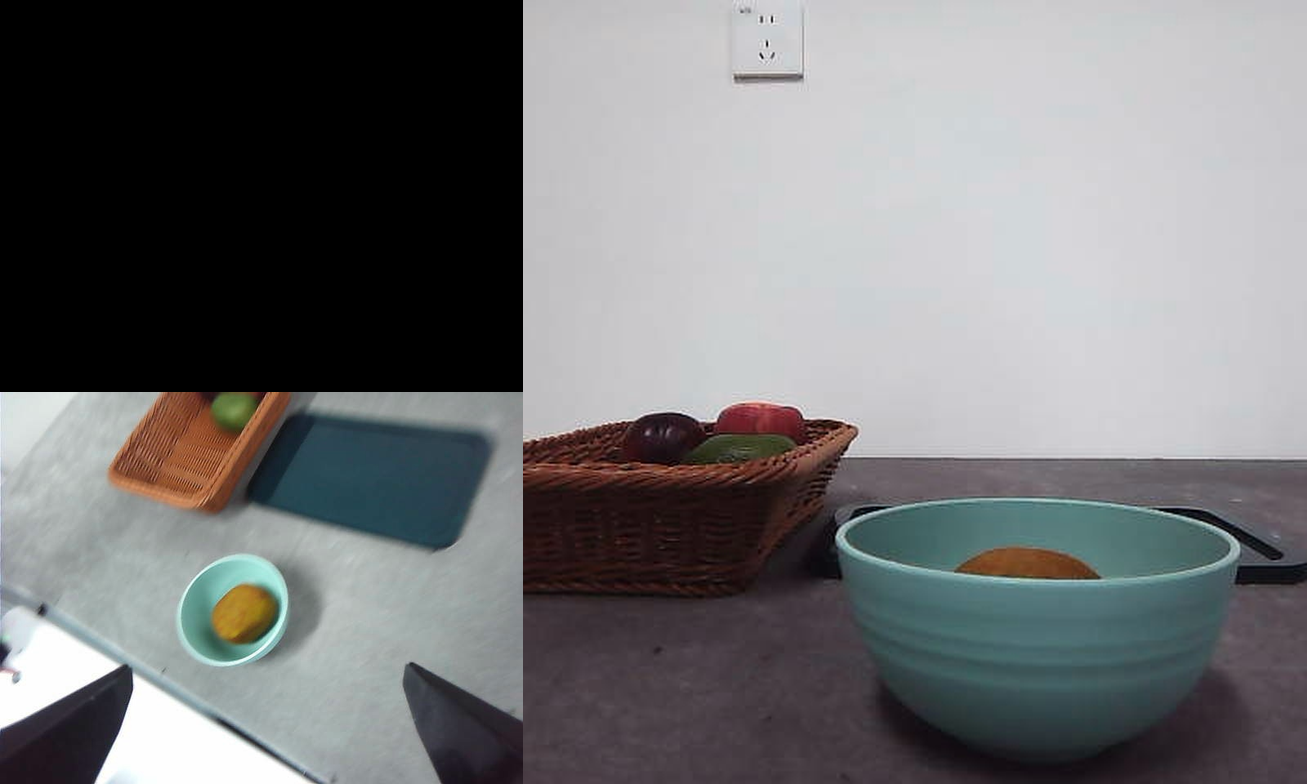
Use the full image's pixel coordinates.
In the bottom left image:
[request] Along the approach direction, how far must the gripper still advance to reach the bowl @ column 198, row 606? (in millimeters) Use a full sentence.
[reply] The approach depth from the fingertips to the bowl @ column 198, row 606 is about 282mm.
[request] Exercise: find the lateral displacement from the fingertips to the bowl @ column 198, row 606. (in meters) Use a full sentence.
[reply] Centering the tool tip on the bowl @ column 198, row 606 calls for a sideways translation of 0.081m to the left.
